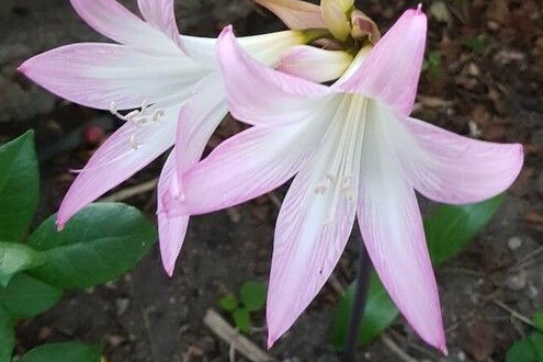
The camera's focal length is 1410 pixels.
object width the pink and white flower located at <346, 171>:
10 centimeters
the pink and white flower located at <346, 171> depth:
42 centimeters
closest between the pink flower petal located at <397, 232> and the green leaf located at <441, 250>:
the pink flower petal
